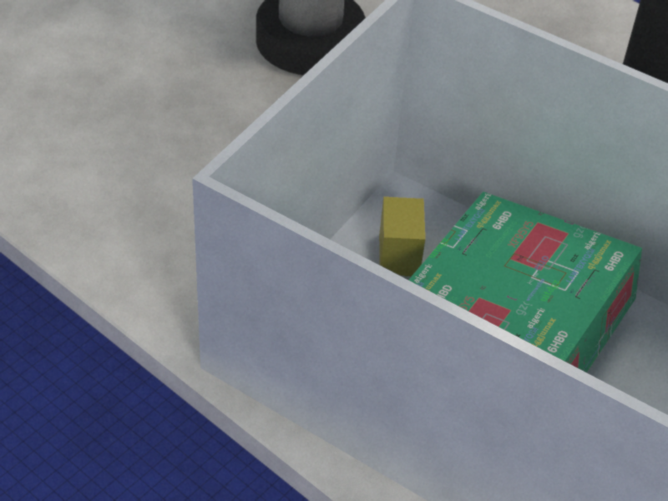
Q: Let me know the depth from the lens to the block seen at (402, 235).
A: about 1105 mm
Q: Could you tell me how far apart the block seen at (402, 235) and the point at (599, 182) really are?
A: about 173 mm
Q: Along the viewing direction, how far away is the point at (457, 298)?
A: about 1038 mm
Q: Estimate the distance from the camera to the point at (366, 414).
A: about 963 mm
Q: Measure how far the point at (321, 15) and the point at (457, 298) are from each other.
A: about 389 mm
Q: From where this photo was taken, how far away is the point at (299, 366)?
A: about 974 mm
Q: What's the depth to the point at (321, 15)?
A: about 1290 mm
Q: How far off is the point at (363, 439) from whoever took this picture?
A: about 987 mm
